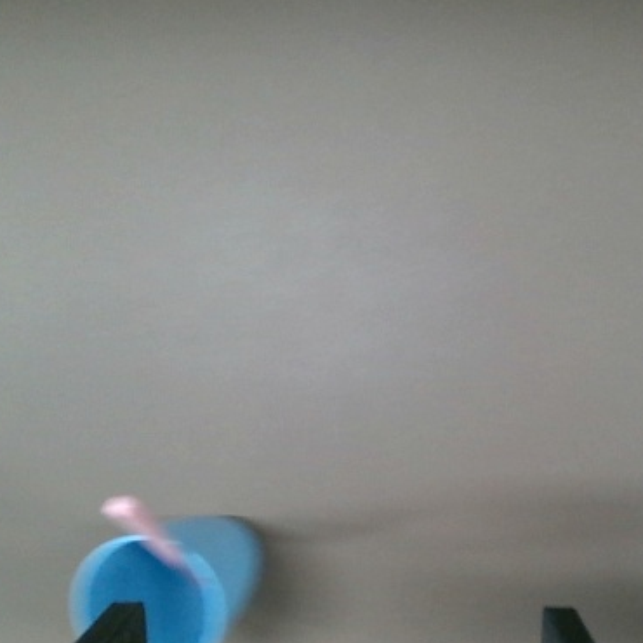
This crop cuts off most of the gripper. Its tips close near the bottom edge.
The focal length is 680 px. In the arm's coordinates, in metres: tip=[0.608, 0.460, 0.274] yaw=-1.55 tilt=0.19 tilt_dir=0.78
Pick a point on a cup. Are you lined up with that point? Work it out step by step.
Cup: pixel (164, 593)
Where the gripper would land: (431, 479)
Error right in the image: about -0.154 m
Error up in the image: about -0.060 m
Image right, in the arm's axes = (cos(yaw), sin(yaw)) = (cos(-1.55), sin(-1.55)) = (0.021, -1.000)
Image up, in the arm's axes = (-sin(yaw), cos(yaw)) = (1.000, 0.021)
Move = error right * image right + error up * image up = -0.154 * (0.021, -1.000) + (-0.060) * (1.000, 0.021) = (-0.063, 0.153) m
Target = tip + move = (0.608, 0.460) + (-0.063, 0.153) = (0.545, 0.613) m
Length of the move = sqrt((-0.063)^2 + 0.153^2) = 0.165 m
Lined up (within 0.02 m)? 0.165 >= 0.02, so no
